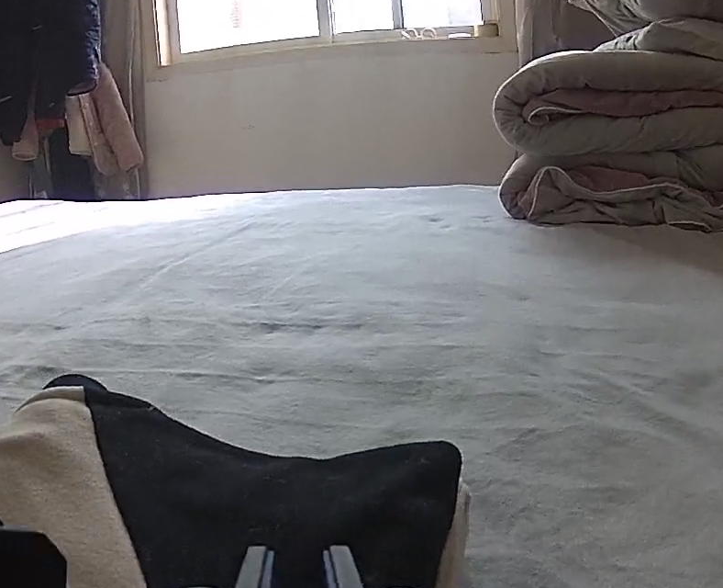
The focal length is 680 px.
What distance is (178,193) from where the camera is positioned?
2.754 metres

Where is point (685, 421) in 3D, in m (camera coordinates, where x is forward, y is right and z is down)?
(0.343, 0.180, 0.064)

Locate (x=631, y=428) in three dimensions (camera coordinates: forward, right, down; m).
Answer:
(0.341, 0.146, 0.067)

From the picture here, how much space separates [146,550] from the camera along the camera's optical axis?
0.566 ft

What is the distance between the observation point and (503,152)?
8.204 ft

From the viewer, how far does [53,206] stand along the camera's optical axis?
1715mm

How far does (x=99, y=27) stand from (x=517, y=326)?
7.904 ft

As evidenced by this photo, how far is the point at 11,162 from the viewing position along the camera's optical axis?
101.62 inches

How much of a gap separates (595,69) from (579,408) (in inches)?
30.00

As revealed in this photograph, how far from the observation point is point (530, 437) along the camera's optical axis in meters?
0.338

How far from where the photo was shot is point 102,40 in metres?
2.525

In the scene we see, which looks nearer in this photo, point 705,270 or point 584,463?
point 584,463

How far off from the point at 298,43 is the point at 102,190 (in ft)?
3.271

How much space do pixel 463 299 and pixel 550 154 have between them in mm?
515

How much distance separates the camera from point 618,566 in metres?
0.228

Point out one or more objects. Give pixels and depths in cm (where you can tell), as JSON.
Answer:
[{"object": "garment", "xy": [283, 498]}, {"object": "beige cloth", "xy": [27, 489], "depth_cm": 18.7}]

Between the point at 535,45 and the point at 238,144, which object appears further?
the point at 238,144

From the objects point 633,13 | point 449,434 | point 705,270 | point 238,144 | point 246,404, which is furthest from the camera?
point 238,144
